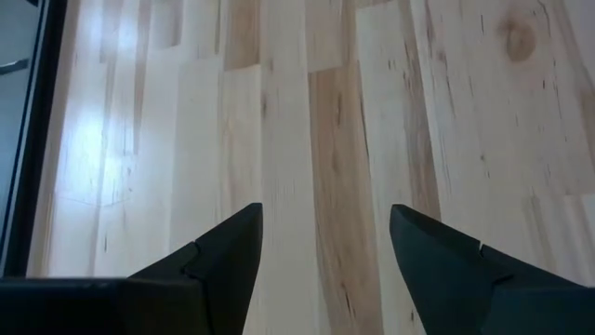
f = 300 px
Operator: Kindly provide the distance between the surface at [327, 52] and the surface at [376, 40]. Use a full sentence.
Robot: The distance from the surface at [327, 52] to the surface at [376, 40] is 4 centimetres.
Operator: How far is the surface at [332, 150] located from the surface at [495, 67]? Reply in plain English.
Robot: Straight-line distance, the surface at [332, 150] to the surface at [495, 67]: 13 centimetres.
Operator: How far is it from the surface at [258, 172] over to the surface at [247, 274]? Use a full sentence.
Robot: The distance separating the surface at [258, 172] and the surface at [247, 274] is roughly 16 centimetres.
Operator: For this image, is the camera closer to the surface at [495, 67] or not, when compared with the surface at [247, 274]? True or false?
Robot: False
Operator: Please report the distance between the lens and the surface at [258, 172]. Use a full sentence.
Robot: The camera sees the surface at [258, 172] at a depth of 25 centimetres.
